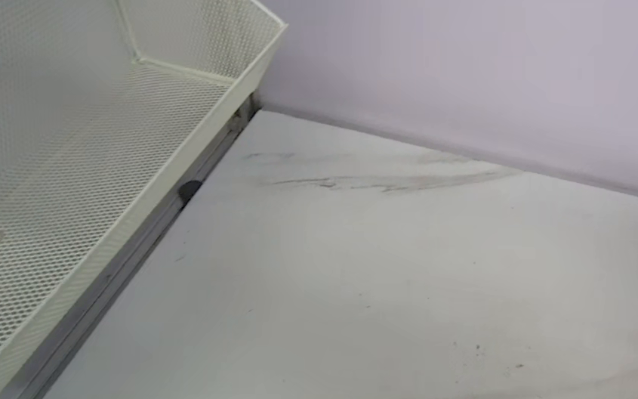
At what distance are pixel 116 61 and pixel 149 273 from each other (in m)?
0.16

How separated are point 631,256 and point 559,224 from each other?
2.87 inches

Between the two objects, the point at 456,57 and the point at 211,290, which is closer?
the point at 211,290

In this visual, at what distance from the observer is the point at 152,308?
1.457 feet

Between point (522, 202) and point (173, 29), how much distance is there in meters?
0.34

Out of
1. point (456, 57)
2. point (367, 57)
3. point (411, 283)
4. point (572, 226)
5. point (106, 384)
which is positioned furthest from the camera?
point (367, 57)

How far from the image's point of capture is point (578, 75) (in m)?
0.47

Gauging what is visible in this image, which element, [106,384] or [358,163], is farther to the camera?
[358,163]

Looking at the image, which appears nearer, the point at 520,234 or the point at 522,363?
the point at 522,363

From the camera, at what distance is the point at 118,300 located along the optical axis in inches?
17.86

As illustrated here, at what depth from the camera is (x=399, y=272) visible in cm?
44.7

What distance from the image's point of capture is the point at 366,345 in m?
0.40

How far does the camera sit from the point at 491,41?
0.49m

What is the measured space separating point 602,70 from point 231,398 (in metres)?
0.43

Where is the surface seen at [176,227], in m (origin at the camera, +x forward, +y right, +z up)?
(0.505, -0.126, -0.027)

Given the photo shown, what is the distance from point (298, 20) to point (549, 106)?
28.1cm

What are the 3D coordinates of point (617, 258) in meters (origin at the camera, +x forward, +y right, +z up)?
(0.436, 0.283, -0.051)

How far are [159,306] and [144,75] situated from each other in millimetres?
172

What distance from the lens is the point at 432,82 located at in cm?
54.8

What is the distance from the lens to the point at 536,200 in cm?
49.5

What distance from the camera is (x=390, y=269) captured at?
0.45 metres

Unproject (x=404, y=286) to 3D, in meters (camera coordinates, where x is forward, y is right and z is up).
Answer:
(0.437, 0.077, -0.072)

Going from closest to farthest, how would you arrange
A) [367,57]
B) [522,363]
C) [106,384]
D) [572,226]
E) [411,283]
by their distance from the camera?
[522,363], [106,384], [411,283], [572,226], [367,57]
